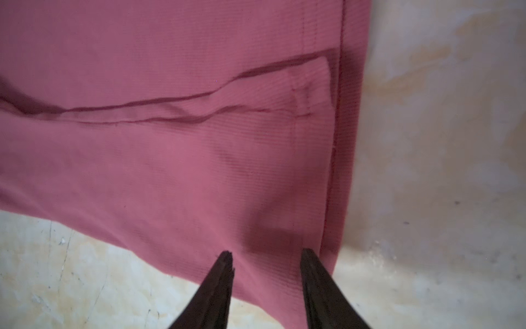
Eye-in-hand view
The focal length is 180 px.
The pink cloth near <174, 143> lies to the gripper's left.
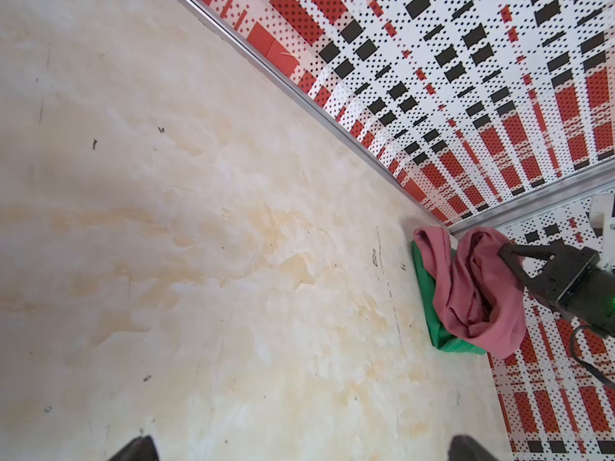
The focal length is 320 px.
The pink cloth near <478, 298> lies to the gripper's right.
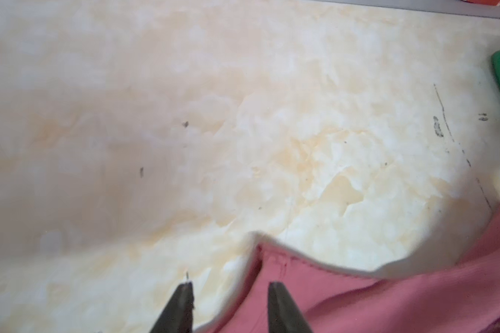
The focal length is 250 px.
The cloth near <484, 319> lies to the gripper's right.
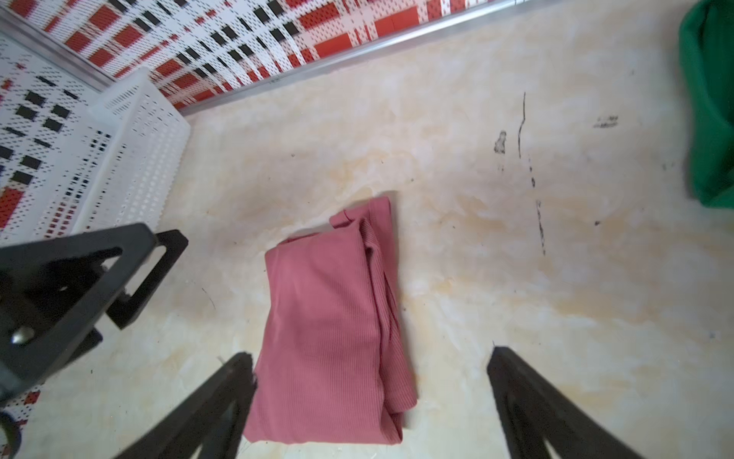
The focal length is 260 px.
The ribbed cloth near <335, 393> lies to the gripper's left.
